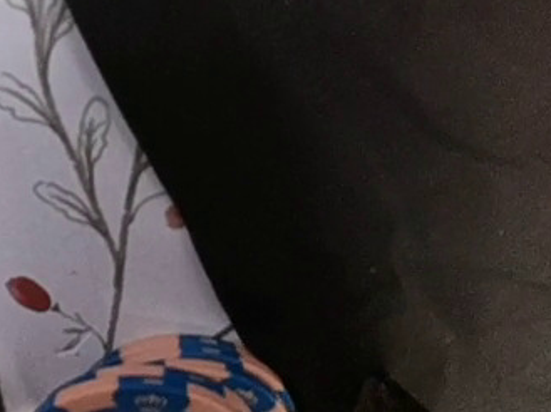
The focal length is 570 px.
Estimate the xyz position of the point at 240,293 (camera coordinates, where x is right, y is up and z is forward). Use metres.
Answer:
(-0.005, -0.014, 0.091)

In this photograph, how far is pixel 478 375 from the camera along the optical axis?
110 millimetres

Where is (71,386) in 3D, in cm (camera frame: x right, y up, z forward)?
(-2.9, -2.7, 7.8)

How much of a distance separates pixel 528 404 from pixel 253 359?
2.71 inches

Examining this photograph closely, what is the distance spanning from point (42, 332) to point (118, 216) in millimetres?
26

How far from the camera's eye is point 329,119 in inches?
3.20

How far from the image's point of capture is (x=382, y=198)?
0.09 metres

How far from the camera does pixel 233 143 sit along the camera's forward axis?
3.17 inches

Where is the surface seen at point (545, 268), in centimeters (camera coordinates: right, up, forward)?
(5.2, -1.3, 10.2)

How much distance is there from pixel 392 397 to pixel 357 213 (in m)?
0.03

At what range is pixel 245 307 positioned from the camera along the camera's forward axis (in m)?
0.09

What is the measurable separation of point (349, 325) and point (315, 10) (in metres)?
0.05

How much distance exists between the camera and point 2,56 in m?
0.07

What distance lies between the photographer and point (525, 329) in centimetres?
10.8

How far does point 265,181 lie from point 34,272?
0.129ft

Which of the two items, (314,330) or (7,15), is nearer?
(7,15)

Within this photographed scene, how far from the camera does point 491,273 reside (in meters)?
0.10

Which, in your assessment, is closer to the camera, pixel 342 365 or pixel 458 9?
pixel 458 9

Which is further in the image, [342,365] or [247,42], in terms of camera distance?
[342,365]

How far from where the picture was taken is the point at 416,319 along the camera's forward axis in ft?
0.33

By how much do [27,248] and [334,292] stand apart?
50 millimetres
